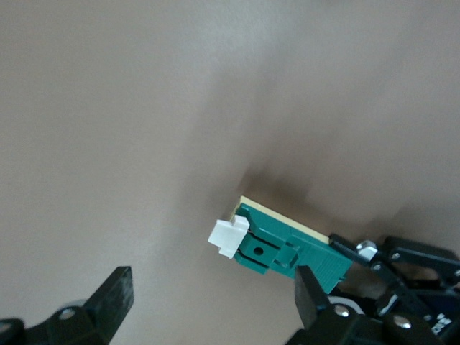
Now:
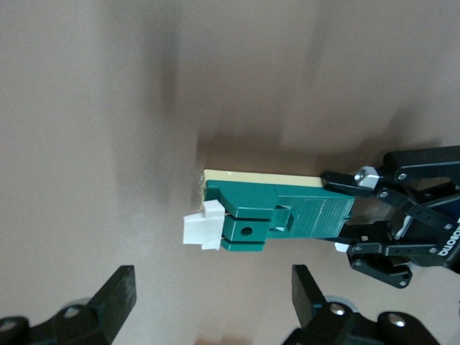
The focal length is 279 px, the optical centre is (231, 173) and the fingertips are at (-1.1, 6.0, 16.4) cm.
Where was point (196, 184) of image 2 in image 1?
[231, 204]
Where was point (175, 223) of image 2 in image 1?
[202, 229]
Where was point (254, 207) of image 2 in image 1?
[271, 233]
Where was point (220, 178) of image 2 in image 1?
[251, 205]
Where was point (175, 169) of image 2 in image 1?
[220, 186]
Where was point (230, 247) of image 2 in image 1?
[240, 260]
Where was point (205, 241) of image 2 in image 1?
[224, 247]
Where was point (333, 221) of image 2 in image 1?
[329, 277]
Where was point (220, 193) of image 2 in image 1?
[249, 214]
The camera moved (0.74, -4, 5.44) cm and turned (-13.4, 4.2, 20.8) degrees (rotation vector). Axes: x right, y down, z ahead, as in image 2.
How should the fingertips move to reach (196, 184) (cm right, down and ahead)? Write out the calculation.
In image 1: (231, 204)
Lens distortion: small
Corrected for the turn = (231, 204) rotated by (13.4, -4.2, -20.8) degrees = (210, 142)
Disparity in y = 142 - 184 = -42 px
Pixels from centre = 142 - 173 = -31 px
Depth = (focal length * move down - pixels from centre * move ahead) / disparity = (279 * (-4) - (-31) * 5.44) / (-42) = (-1116 - (-168.64)) / (-42) = -947.36 / (-42) = 22.6 cm
Right of the camera = (x - centre x) * depth / focal length = (196 - 231) * 22.6 / 279 = -2.8 cm
Down from the camera = (y - centre y) * depth / focal length = (184 - 173) * 22.6 / 279 = 0.9 cm
Offset = (right, down, depth) - fingertips = (-2.8, 0.9, 22.6) - (-1.1, 6.0, 16.4) = (-1.7, -5.1, 6.2) cm
Between the fingers? no
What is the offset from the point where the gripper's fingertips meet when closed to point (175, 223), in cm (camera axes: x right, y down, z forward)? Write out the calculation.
In image 1: (202, 229)
Lens distortion: small
Corrected for the turn = (202, 229) rotated by (13.4, -4.2, -20.8) degrees = (192, 175)
Disparity in y = 175 - 223 = -48 px
Pixels from centre = 175 - 173 = 2 px
Depth = (focal length * move down - pixels from centre * move ahead) / disparity = (279 * (-4) - 2 * 5.44) / (-48) = (-1116 - 10.88) / (-48) = -1126.88 / (-48) = 23.5 cm
Right of the camera = (x - centre x) * depth / focal length = (175 - 231) * 23.5 / 279 = -4.7 cm
Down from the camera = (y - centre y) * depth / focal length = (223 - 173) * 23.5 / 279 = 4.2 cm
Offset = (right, down, depth) - fingertips = (-4.7, 4.2, 23.5) - (-1.1, 6.0, 16.4) = (-3.6, -1.8, 7.1) cm
Between the fingers? no
